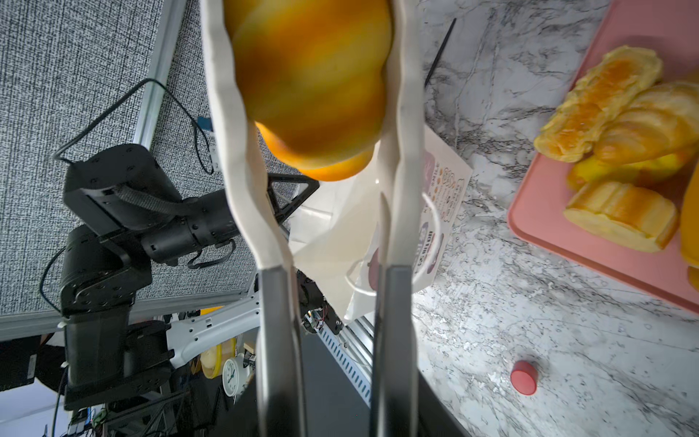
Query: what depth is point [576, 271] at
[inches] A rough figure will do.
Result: 13
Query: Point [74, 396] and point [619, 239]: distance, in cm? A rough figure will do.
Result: 71
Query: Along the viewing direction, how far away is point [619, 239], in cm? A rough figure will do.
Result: 29
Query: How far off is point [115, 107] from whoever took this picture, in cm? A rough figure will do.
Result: 46
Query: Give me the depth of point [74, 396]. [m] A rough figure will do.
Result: 0.33
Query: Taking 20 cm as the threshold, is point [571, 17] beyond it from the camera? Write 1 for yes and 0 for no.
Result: 1
